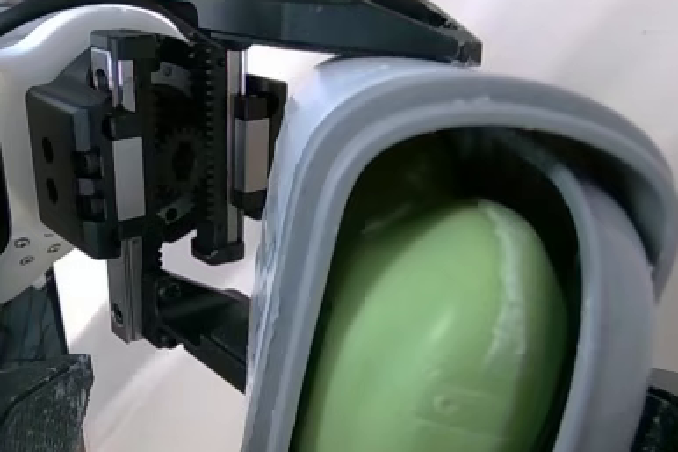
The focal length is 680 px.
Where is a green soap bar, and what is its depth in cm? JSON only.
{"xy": [434, 373], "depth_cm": 6.5}
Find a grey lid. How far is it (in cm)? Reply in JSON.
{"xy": [360, 106], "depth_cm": 6.6}
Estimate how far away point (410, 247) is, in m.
0.070
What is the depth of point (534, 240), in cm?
6.7
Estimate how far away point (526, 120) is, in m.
0.066
